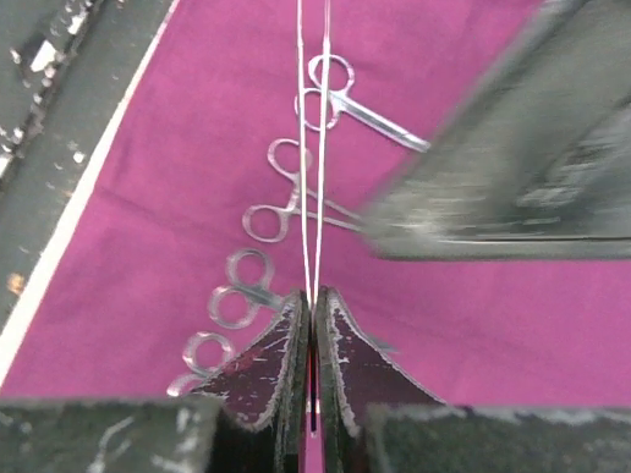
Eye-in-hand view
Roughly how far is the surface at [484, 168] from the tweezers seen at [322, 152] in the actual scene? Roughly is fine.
0.26 meters.

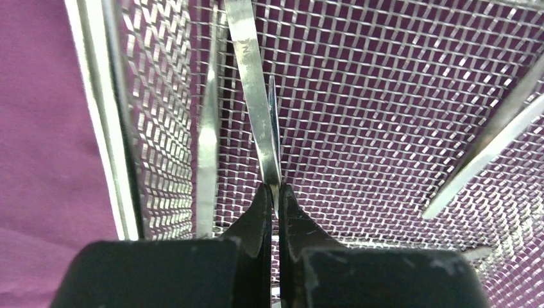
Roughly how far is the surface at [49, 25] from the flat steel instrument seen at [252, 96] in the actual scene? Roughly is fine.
0.08 meters.

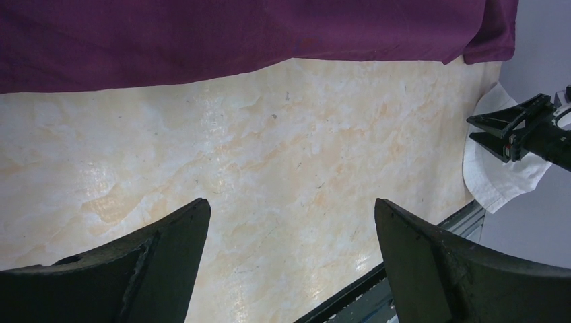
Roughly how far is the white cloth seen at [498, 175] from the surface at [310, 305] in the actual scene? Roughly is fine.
0.51 meters.

